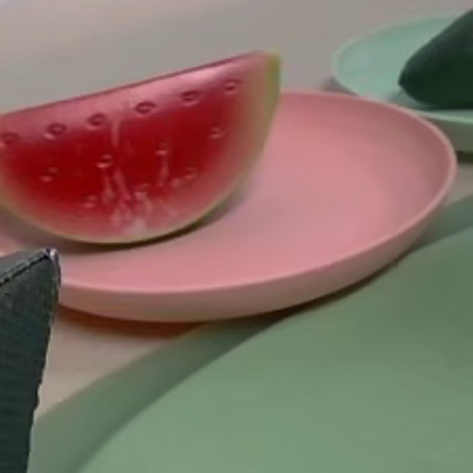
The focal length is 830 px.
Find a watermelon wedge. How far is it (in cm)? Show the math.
Location: (130, 164)
Endpoints: (111, 91), (147, 240)
Size in the image = sqrt((147 - 111)**2 + (240 - 91)**2) = 153 px
Actual size ~ 6.0 cm
Depth = focal length * actual size / size in the image = 830 * 6.0 / 153 = 32.5 cm
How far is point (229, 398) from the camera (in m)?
0.242
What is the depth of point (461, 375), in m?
0.246
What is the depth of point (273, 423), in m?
0.232
